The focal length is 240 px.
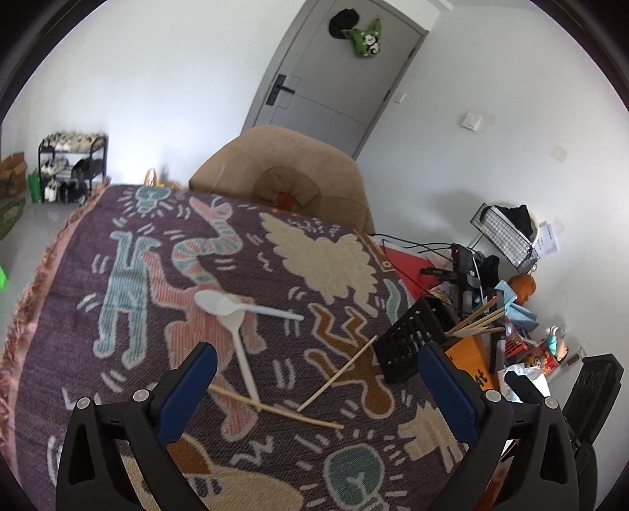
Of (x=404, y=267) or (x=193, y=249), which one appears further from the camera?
(x=404, y=267)

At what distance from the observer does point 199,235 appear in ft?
1.25

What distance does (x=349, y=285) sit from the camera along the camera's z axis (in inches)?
18.06

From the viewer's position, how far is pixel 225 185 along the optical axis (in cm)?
61.4

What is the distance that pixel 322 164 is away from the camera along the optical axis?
699 mm

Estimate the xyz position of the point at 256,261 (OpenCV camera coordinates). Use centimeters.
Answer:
(-10.2, -2.0, 39.9)

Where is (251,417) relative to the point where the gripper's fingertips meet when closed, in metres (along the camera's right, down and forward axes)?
(-0.068, 0.116, 0.085)

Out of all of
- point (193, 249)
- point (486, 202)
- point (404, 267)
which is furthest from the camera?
point (486, 202)

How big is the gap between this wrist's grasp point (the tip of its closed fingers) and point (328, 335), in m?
0.23

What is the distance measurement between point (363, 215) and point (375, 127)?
4.121ft

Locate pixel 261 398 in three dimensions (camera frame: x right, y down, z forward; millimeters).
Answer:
(-61, 137, 237)

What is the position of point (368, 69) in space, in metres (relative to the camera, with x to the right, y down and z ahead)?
(0.362, -1.419, 1.212)

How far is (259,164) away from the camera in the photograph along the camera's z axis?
64.9 centimetres

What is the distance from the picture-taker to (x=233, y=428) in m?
0.20

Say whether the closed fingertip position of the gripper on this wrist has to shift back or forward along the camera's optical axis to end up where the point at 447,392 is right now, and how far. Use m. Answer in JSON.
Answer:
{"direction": "back", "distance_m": 0.056}

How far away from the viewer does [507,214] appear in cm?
59.3

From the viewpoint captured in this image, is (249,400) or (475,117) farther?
(475,117)

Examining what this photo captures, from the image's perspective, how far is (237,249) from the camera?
1.317ft

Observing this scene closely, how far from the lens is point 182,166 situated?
1.42 meters

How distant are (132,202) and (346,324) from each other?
465mm

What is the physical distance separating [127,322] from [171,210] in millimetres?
259

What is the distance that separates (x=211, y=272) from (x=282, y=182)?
0.45m

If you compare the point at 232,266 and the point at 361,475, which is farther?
the point at 232,266

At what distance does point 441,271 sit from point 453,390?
0.58 meters

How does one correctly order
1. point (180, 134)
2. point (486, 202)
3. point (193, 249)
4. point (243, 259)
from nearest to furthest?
point (193, 249) < point (243, 259) < point (486, 202) < point (180, 134)

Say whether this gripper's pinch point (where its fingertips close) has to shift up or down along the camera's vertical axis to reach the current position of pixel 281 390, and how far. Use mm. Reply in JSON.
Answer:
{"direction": "down", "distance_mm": 100}
